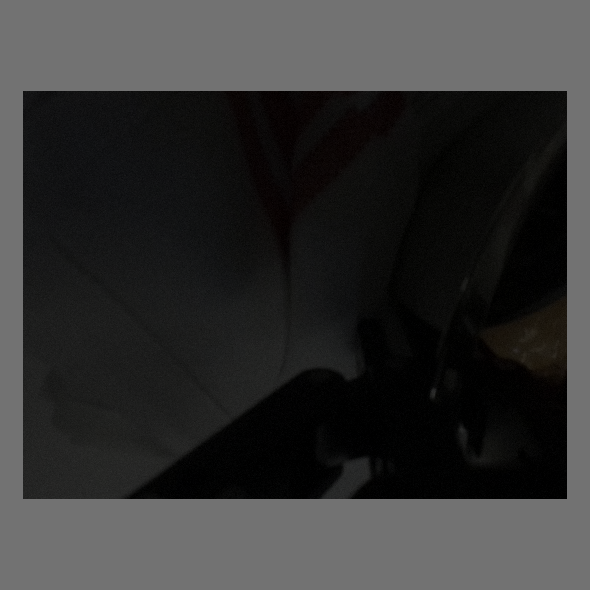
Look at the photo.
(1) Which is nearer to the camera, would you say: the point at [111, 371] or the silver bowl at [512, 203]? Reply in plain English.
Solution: Checking the point at [111, 371] against the silver bowl at [512, 203], the one with less depth is the silver bowl at [512, 203].
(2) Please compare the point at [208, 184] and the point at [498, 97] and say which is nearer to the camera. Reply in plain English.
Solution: Between the point at [208, 184] and the point at [498, 97], the one more in the foreground is the point at [208, 184].
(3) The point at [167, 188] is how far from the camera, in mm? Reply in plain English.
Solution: The depth of the point at [167, 188] is 150 millimeters.
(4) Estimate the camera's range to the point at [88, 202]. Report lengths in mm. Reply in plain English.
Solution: The scene depth at the point at [88, 202] is 146 millimeters.
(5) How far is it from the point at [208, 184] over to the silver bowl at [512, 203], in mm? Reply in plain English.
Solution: As the crow flies, the point at [208, 184] to the silver bowl at [512, 203] is 84 millimeters.
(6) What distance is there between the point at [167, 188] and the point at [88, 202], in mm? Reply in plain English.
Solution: Taking depth into account, the point at [167, 188] and the point at [88, 202] are 21 millimeters apart.
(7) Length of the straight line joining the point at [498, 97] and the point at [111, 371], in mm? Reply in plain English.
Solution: From the point at [498, 97] to the point at [111, 371] it is 164 millimeters.
